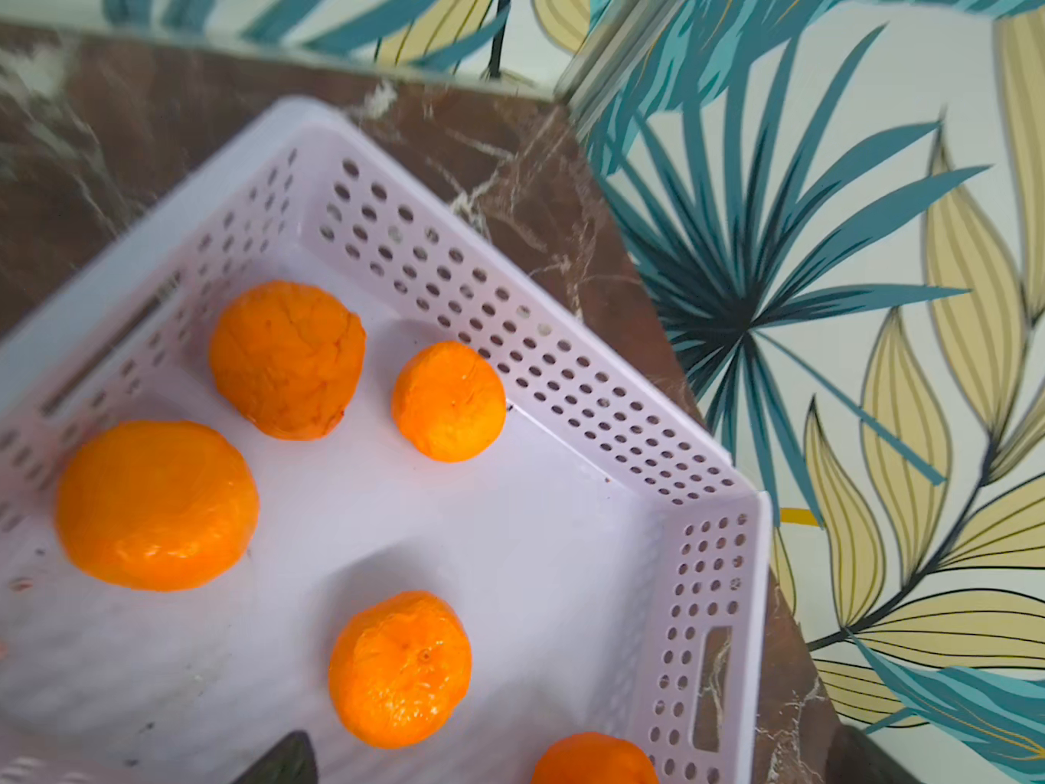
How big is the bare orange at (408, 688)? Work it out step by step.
Actual size ≈ 5.8 cm
Opposite edges: (371, 608), (430, 735)
Apparent size = √((430 - 371)² + (735 - 608)²) = 140 px
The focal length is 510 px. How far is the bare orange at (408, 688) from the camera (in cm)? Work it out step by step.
Depth = focal length · actual size / apparent size = 510 · 5.8 / 140 = 21.1 cm
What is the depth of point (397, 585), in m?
0.269
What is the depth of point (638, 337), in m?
0.454
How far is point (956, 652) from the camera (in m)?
0.439
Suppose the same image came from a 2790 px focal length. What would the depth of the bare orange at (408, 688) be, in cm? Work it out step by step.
Depth = focal length · actual size / apparent size = 2790 · 5.8 / 140 = 115.6 cm
